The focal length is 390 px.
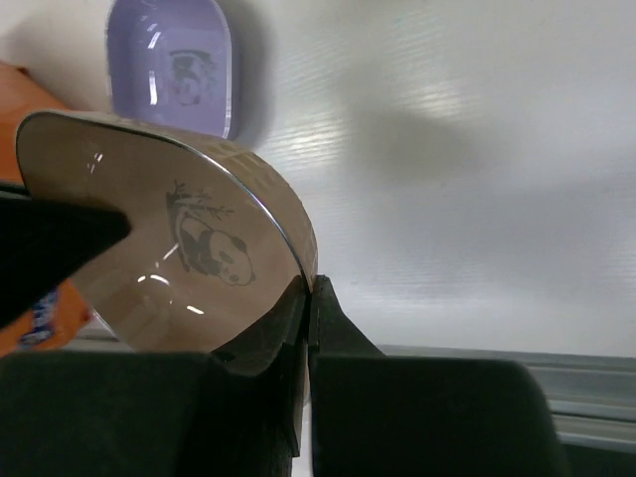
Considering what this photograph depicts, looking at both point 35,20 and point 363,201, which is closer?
point 363,201

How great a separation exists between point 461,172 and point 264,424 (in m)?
0.257

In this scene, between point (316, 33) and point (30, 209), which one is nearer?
point (30, 209)

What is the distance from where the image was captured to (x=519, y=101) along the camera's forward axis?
0.827 feet

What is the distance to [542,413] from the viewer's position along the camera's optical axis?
0.031 metres

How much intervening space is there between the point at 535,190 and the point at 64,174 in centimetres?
27.4

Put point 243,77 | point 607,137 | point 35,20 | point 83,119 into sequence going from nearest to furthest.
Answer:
point 83,119
point 607,137
point 243,77
point 35,20

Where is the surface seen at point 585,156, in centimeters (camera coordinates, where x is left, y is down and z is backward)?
(-16.4, -5.0, -24.5)

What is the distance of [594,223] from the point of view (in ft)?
0.828

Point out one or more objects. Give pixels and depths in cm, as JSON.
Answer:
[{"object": "lilac plate", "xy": [174, 70], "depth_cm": 36.6}]

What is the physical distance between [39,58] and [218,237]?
430 mm

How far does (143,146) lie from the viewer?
0.167m

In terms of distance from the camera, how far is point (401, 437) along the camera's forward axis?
30mm

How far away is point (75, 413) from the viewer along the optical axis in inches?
1.22

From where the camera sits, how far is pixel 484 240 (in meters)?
0.287

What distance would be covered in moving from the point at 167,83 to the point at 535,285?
14.48 inches

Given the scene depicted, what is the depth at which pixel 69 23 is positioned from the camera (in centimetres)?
40.9

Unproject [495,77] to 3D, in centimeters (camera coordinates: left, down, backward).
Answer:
(-11.1, -10.4, -25.4)
